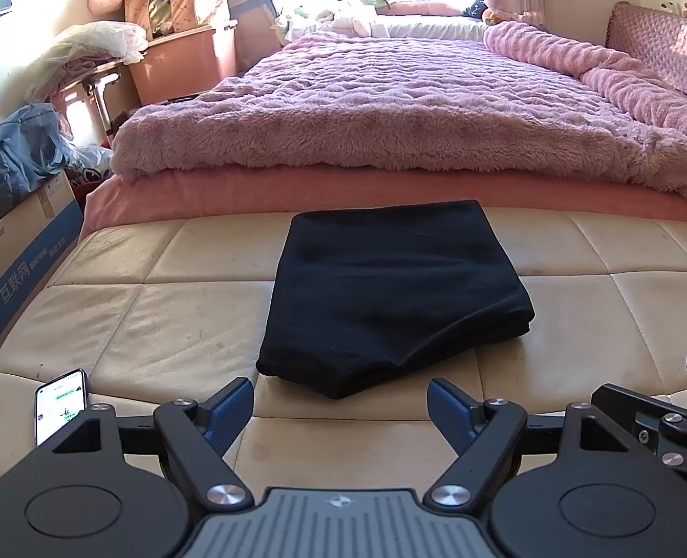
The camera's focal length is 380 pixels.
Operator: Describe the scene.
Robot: A folded cloth lies on a cream quilted surface at the end of a bed with a fluffy pink blanket. A phone with its screen on rests at the left, and bags and boxes are piled beside the bed. Dark gripper parts show along the bottom edge.
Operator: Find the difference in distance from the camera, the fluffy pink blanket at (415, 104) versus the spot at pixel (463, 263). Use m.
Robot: 0.189m
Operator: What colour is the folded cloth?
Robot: The folded cloth is black.
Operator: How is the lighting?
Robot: The scene is lit by bright daylight, strongest toward the back.
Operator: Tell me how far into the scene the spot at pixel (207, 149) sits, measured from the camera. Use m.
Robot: 0.546m
